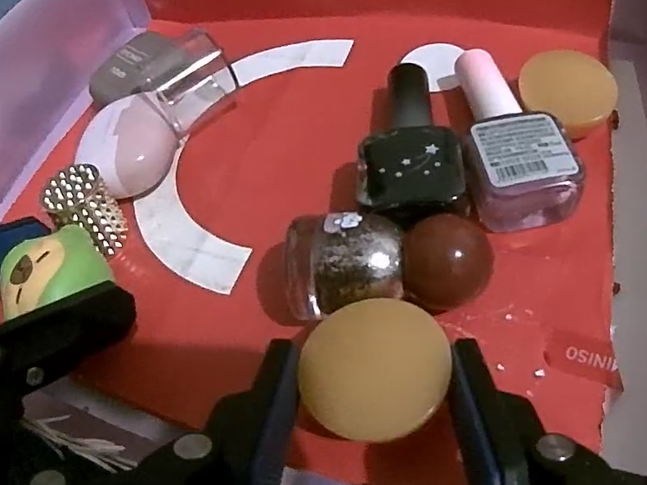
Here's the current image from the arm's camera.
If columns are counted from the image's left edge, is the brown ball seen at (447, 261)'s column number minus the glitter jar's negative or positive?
positive

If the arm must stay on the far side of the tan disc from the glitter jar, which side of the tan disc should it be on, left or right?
right

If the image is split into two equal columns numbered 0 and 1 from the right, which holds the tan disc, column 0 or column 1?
column 0

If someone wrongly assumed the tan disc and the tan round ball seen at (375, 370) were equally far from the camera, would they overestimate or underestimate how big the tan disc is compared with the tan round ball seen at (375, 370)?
underestimate

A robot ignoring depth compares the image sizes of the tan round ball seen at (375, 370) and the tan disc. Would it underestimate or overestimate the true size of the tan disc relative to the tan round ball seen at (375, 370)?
underestimate

